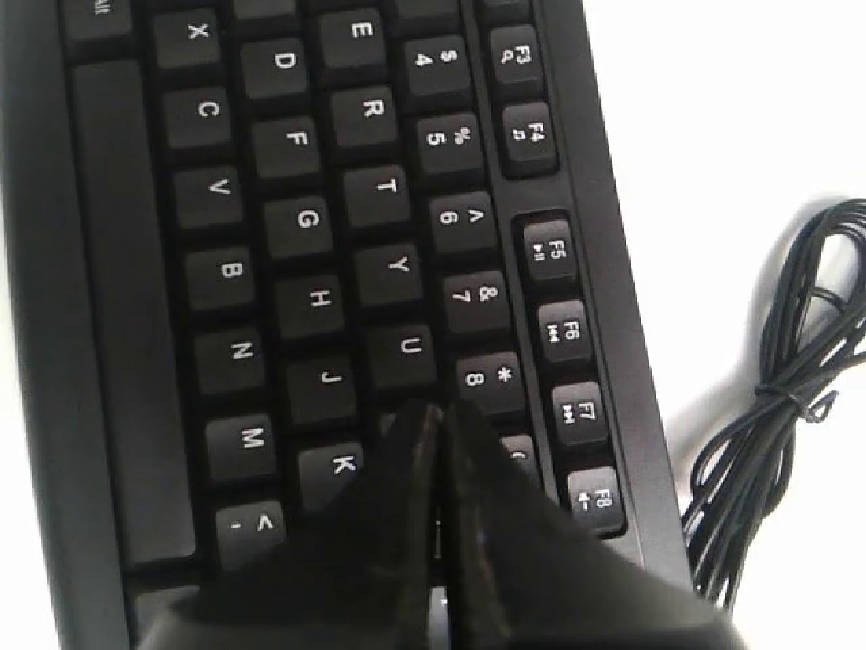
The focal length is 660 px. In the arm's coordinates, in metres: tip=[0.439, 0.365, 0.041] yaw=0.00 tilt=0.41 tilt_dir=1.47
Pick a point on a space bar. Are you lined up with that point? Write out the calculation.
Space bar: at (125, 247)
Spot straight below the gripper: (430, 454)
Error right in the image ≈ -0.069 m
Error up in the image ≈ 0.045 m
Image right, in the arm's axes = (cos(yaw), sin(yaw)) = (cos(0.00), sin(0.00)) = (1.000, 0.000)
Image up, in the arm's axes = (-sin(yaw), cos(yaw)) = (0.000, 1.000)
Move = error right * image right + error up * image up = -0.069 * (1.000, 0.000) + 0.045 * (0.000, 1.000) = (-0.069, 0.045) m
Target = tip + move = (0.439, 0.365) + (-0.069, 0.045) = (0.370, 0.410) m
Length of the move = sqrt((-0.069)^2 + 0.045^2) = 0.082 m
Lined up (within 0.02 m)? 0.082 >= 0.02, so no
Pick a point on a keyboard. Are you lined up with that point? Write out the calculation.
Keyboard: at (295, 217)
Spot straight below the gripper: (430, 454)
Error right in the image ≈ -0.032 m
Error up in the image ≈ 0.053 m
Image right, in the arm's axes = (cos(yaw), sin(yaw)) = (cos(0.00), sin(0.00)) = (1.000, 0.000)
Image up, in the arm's axes = (-sin(yaw), cos(yaw)) = (0.000, 1.000)
Move = error right * image right + error up * image up = -0.032 * (1.000, 0.000) + 0.053 * (0.000, 1.000) = (-0.032, 0.053) m
Target = tip + move = (0.439, 0.365) + (-0.032, 0.053) = (0.407, 0.418) m
Length of the move = sqrt((-0.032)^2 + 0.053^2) = 0.062 m
Lined up (within 0.02 m)? 0.062 >= 0.02, so no
